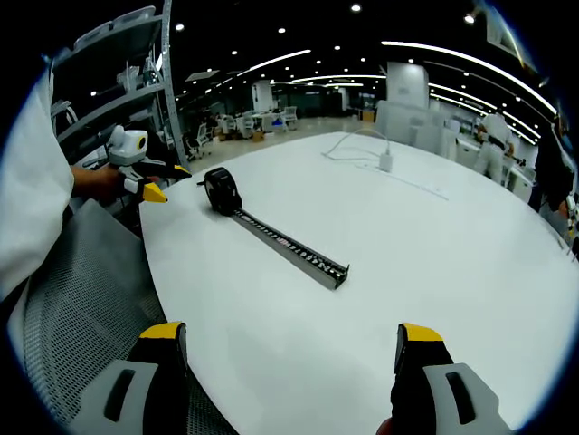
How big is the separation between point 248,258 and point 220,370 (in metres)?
0.149

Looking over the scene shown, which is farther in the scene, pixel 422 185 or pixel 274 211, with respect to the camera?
pixel 422 185

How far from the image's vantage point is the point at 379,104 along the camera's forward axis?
929 millimetres

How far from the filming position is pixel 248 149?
313.5cm

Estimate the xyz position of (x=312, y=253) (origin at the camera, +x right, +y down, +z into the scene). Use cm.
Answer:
(2.7, 2.8, 24.0)

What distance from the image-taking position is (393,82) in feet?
9.815

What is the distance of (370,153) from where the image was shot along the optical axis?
0.638m

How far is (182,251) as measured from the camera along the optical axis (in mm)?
271

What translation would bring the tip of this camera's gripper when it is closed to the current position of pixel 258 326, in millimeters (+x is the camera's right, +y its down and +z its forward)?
(-37, 35, 49)

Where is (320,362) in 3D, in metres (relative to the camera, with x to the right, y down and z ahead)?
(0.026, 0.118, 0.142)

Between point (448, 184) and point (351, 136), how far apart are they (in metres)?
0.644

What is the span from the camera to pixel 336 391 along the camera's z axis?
0.117 meters

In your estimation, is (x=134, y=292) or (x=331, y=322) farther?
(x=134, y=292)

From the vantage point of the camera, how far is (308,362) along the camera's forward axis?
14.3 cm

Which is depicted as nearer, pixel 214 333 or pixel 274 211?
pixel 214 333

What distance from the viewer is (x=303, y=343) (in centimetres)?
15.8

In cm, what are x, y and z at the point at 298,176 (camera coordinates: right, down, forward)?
(1.7, -13.7, 46.8)

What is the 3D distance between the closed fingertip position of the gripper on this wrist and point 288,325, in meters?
0.059

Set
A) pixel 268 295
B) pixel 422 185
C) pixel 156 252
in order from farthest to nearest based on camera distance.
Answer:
1. pixel 422 185
2. pixel 156 252
3. pixel 268 295

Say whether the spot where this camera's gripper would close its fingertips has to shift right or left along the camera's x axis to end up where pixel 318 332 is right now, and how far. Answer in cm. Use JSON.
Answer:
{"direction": "right", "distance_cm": 2.3}

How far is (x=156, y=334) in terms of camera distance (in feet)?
0.251

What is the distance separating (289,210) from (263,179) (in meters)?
0.167

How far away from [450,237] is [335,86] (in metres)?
5.894

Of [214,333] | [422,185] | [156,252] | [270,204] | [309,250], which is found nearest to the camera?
[214,333]

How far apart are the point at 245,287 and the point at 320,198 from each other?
230 millimetres

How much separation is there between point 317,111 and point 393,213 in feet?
18.178

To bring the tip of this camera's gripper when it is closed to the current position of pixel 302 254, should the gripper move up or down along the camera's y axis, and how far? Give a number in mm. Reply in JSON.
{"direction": "up", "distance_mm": 32}
